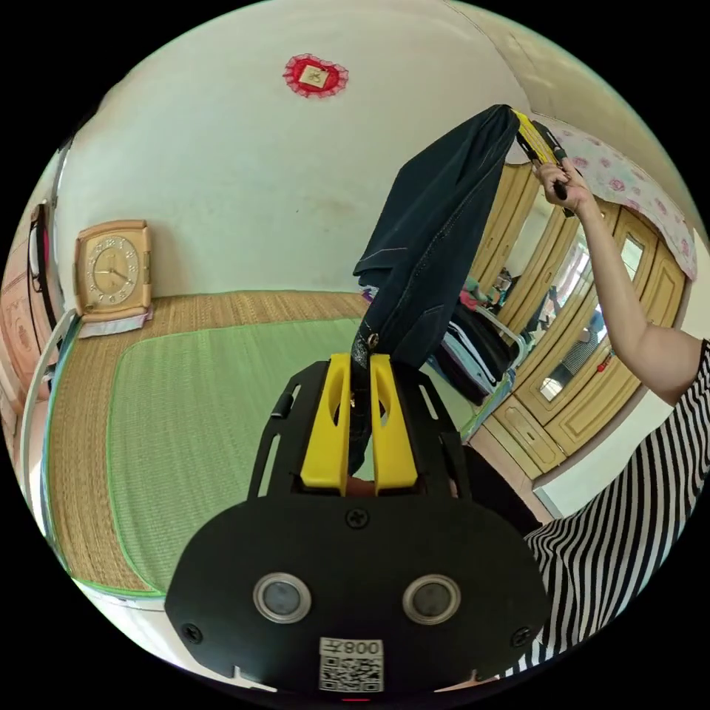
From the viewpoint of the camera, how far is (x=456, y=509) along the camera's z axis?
0.155 feet

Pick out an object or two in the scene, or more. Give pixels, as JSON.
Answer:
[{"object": "green mat", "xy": [206, 413]}, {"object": "yellow wardrobe", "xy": [584, 347]}, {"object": "clock", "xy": [111, 270]}, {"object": "dark blue jeans", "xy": [437, 237]}, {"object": "woven straw mat", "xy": [81, 413]}]

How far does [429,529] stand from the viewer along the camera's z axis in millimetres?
44

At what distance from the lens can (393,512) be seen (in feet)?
0.160
